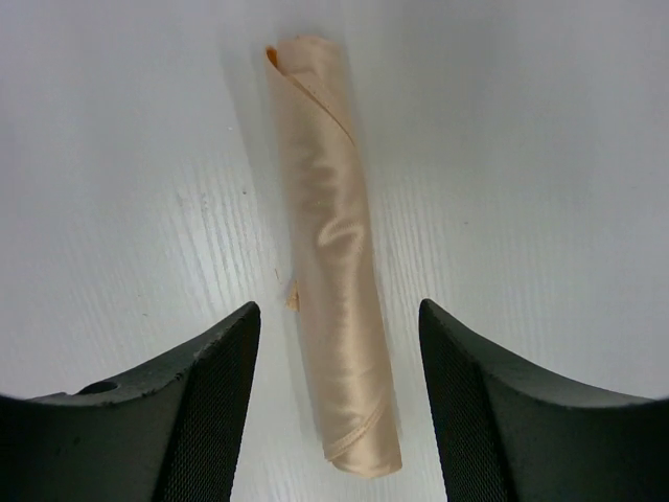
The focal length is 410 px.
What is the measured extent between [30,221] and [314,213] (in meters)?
0.164

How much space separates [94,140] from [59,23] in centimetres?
5.9

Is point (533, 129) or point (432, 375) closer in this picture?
point (432, 375)

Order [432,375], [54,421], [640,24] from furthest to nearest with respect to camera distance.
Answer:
[640,24] → [432,375] → [54,421]

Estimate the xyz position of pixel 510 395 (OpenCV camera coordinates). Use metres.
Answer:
(0.028, 0.024, 0.068)

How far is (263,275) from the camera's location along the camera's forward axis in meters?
0.251

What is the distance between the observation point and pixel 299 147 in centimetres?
20.6

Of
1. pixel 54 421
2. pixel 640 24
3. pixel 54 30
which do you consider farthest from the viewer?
pixel 640 24

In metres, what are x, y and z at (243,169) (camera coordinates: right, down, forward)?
(-0.056, -0.047, 0.235)

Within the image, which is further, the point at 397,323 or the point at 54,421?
the point at 397,323

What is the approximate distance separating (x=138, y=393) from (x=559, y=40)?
27.0 cm

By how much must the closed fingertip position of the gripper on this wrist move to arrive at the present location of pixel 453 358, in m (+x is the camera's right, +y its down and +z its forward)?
(0.030, 0.007, -0.048)

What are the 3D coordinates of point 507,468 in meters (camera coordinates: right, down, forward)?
(0.029, 0.037, 0.069)

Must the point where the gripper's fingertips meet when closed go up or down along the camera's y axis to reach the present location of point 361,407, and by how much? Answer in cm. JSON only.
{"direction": "down", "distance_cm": 7.3}

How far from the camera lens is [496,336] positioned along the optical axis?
27.6cm

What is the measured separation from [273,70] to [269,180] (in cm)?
6.3

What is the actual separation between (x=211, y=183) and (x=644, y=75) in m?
0.263

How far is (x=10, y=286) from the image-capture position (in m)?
0.240

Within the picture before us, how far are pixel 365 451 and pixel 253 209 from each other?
164mm

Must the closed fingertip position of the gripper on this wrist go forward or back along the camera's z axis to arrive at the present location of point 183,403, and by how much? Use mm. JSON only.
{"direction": "back", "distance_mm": 72}

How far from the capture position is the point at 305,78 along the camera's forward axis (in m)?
0.194

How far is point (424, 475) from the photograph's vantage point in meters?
0.300

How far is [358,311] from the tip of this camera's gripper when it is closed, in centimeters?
8.2

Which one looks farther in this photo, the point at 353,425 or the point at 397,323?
the point at 397,323

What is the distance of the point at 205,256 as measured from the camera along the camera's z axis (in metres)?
0.245

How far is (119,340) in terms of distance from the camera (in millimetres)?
254

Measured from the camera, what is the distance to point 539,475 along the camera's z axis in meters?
0.062
